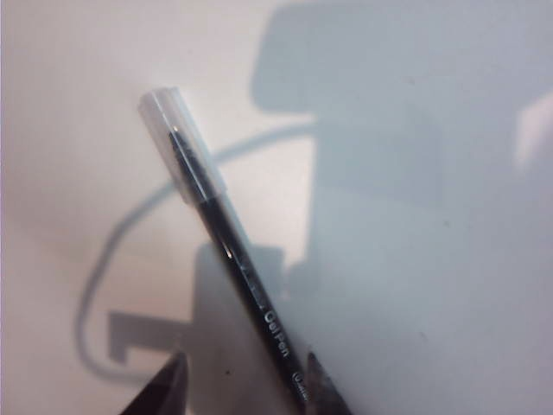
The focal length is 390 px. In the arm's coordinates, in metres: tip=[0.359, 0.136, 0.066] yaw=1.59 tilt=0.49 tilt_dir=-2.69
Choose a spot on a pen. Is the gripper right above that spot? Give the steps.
Pen: at (199, 181)
Going straight down, the gripper lands at: (274, 315)
Error right in the picture ~ -0.024 m
Error up in the picture ~ 0.041 m
Picture right, in the arm's axes = (cos(yaw), sin(yaw)) = (cos(1.59), sin(1.59)) = (-0.019, 1.000)
Picture up, in the arm's axes = (-sin(yaw), cos(yaw)) = (-1.000, -0.019)
Move = error right * picture right + error up * picture up = -0.024 * (-0.019, 1.000) + 0.041 * (-1.000, -0.019) = (-0.041, -0.025) m
Target = tip + move = (0.359, 0.136) + (-0.041, -0.025) = (0.318, 0.111) m
Length of the move = sqrt((-0.041)**2 + (-0.025)**2) = 0.048 m
Lined up (within 0.02 m)? 0.048 >= 0.02, so no
